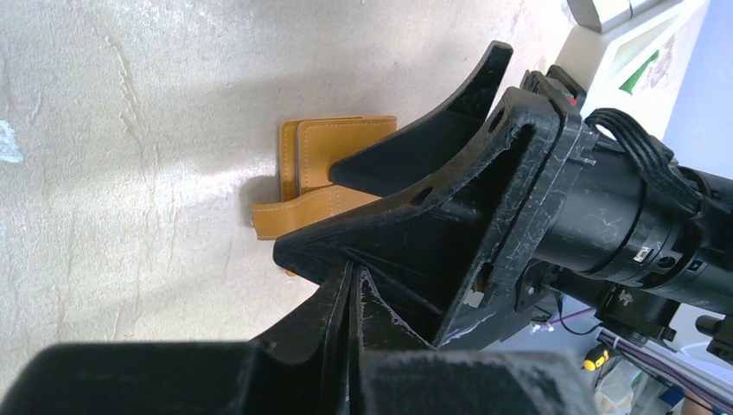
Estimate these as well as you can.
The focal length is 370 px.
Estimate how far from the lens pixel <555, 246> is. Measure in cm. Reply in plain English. Depth: 14.7 centimetres.
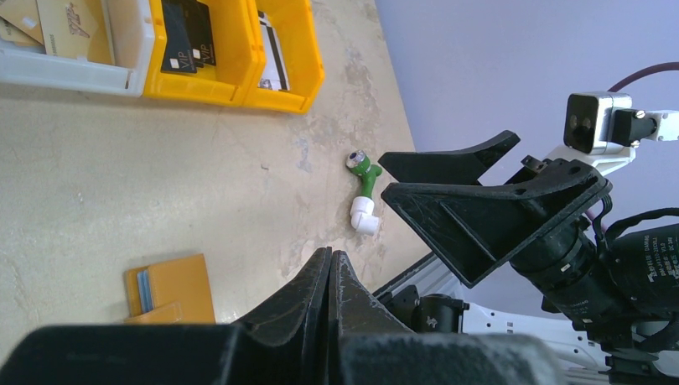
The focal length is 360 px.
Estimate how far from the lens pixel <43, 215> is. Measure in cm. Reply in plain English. Depth: 33.5 centimetres.
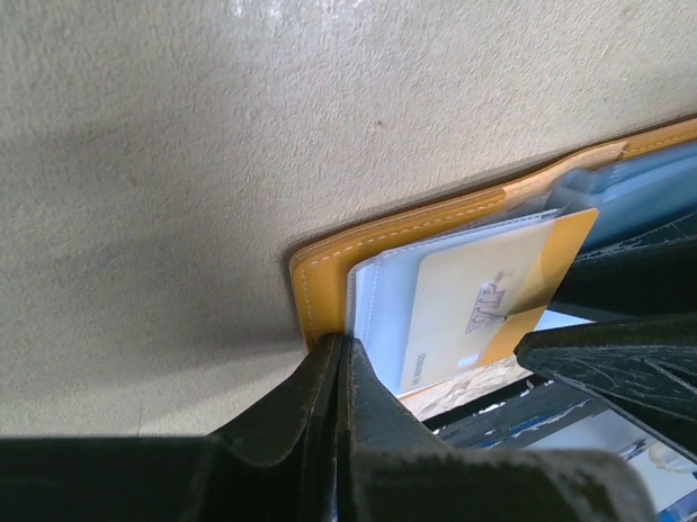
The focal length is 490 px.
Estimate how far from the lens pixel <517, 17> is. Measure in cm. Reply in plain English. Depth: 9.4 centimetres.
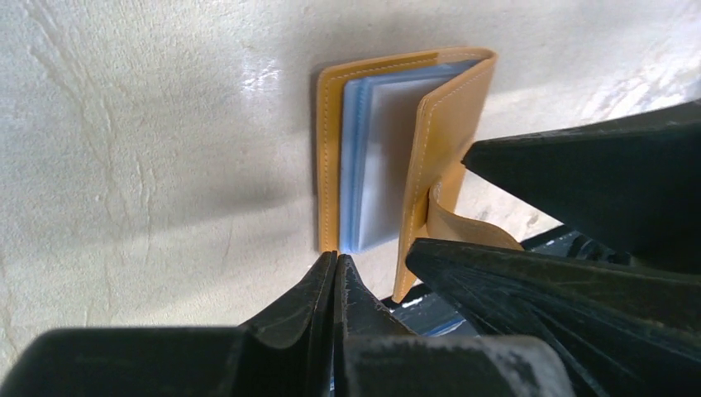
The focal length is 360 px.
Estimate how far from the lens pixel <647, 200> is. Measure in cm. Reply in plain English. Depth: 12.4 centimetres.
